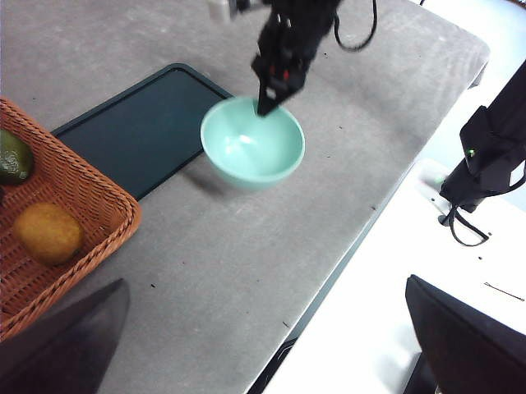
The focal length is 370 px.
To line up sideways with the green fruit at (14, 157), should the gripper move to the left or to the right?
left
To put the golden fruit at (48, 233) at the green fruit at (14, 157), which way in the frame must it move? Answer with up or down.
up
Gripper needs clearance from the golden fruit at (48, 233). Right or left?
right
